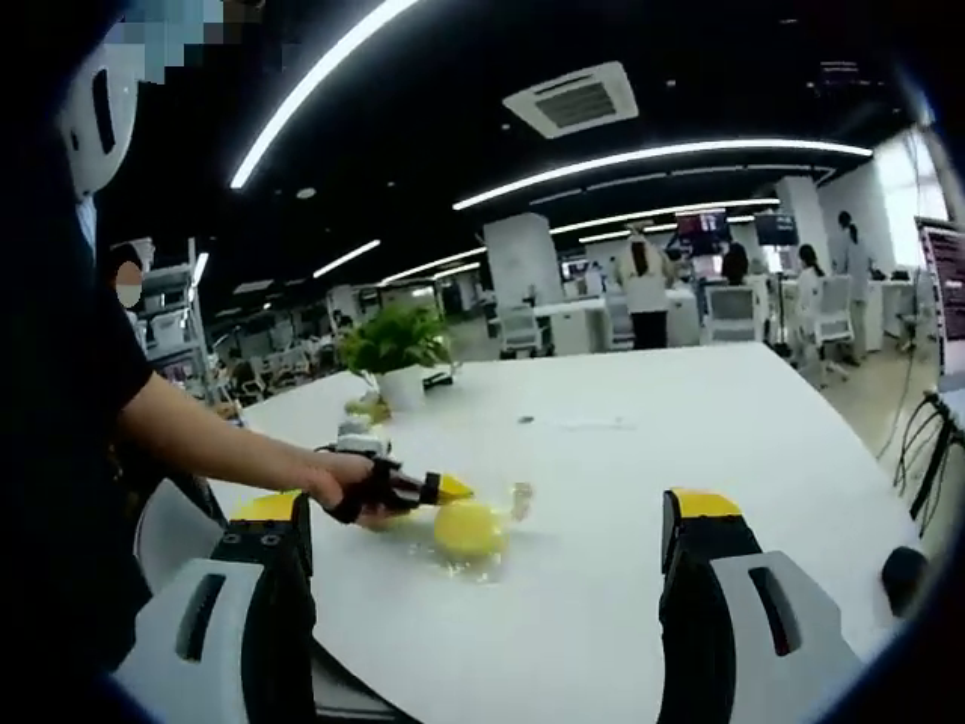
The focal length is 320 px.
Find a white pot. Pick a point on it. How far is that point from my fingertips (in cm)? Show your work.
Where the fingertips would meet: pixel (511, 486), depth ≈ 12.8 cm
White pot: pixel (400, 385), depth ≈ 93.0 cm
Ahead = object depth - fingertip depth = 93.0 - 12.8 = 80.2 cm
Right of the fingertips ≈ -26.4 cm
Down from the fingertips ≈ 3.2 cm
Total distance = √(ahead² + right² + down²) = √(80.2² + (-26.4)² + 3.2²) = 84.5 cm
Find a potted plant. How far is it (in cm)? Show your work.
Location: (400, 340)
Edges: (376, 378), (436, 315)
Apparent size = √((436 - 376)² + (378 - 315)²) = 87 px
True size ≈ 27.0 cm
Distance from the camera = focal length · true size / apparent size = 320 · 27.0 / 87 = 99.3 cm
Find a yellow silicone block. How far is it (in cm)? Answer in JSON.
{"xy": [468, 528], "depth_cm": 33.0}
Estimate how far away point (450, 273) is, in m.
5.581
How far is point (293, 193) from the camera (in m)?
2.901
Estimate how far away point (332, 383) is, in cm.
165.1
